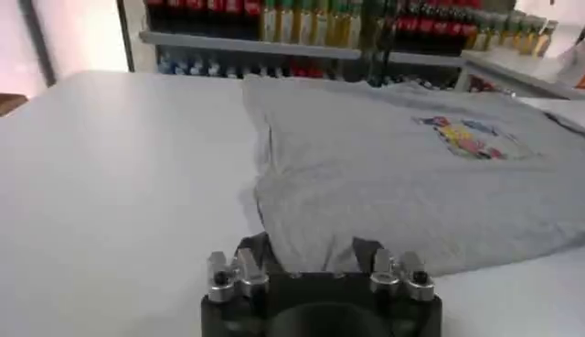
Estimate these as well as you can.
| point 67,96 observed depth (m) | 0.33 |
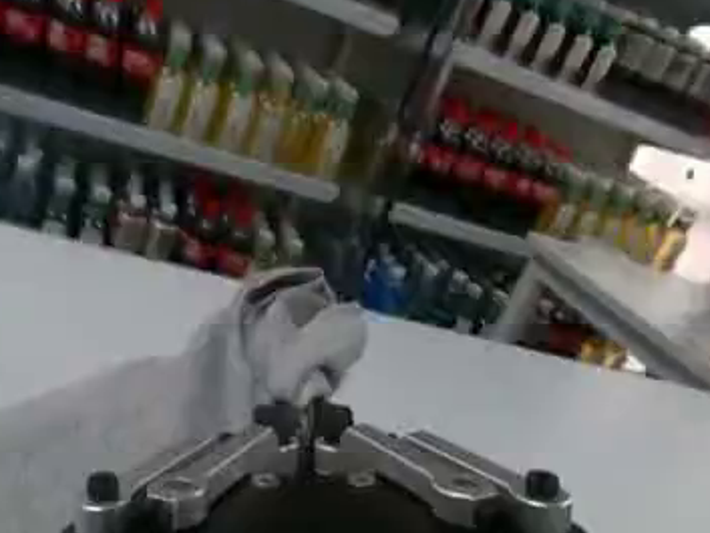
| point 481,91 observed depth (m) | 1.81 |
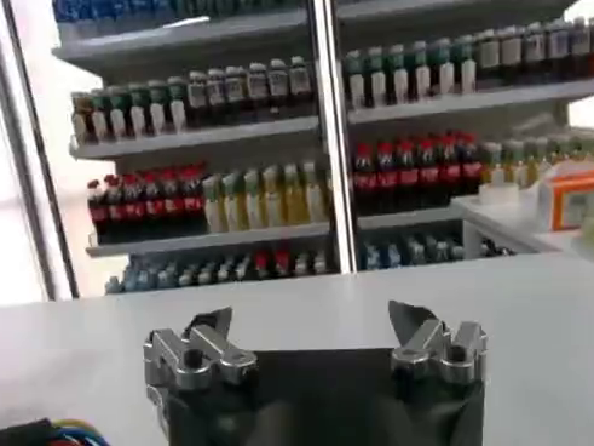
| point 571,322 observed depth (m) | 0.41 |
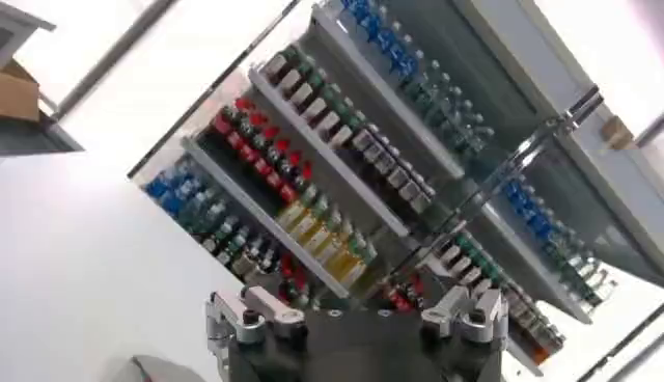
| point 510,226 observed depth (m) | 1.57 |
